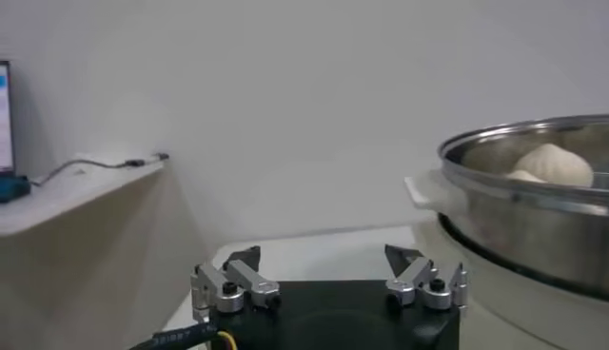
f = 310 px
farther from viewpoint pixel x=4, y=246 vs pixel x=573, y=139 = pixel x=4, y=246
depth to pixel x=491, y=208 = 24.6 cm
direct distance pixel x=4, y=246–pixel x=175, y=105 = 59.5 cm
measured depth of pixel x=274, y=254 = 63.3 cm
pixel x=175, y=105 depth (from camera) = 64.4 cm
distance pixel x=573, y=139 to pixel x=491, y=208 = 24.0 cm
